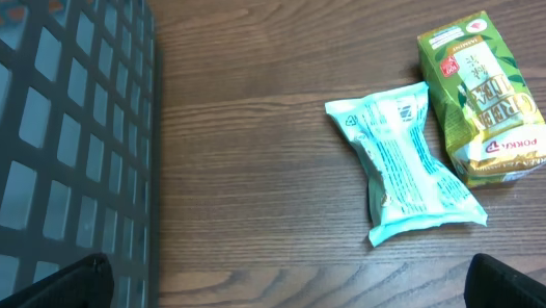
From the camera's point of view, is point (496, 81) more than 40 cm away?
No.
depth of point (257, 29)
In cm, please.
Approximately 37.3 cm.
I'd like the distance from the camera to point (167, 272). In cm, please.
Approximately 28.5 cm.
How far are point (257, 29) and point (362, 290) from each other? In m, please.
Approximately 0.282 m.
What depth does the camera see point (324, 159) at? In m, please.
Approximately 0.298 m.
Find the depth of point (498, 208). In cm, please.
Approximately 25.5 cm.
